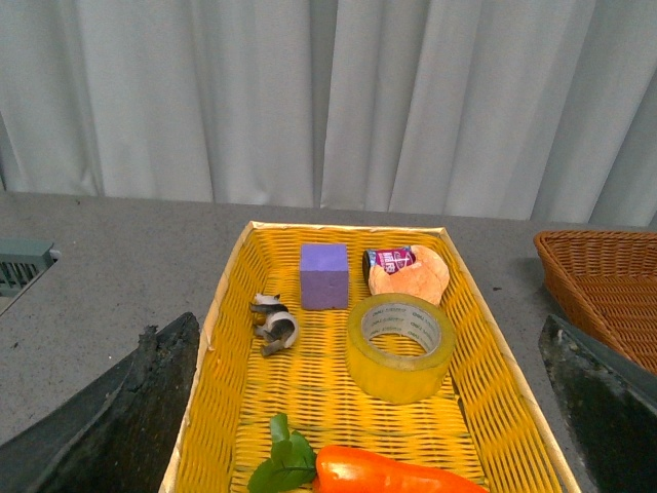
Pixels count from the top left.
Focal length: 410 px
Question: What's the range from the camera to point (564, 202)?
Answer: 74.3 cm.

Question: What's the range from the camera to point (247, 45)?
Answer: 60.6 cm.

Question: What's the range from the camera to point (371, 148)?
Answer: 68.5 cm.

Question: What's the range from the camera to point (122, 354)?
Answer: 44.1 cm.

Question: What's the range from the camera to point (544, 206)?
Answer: 75.6 cm.

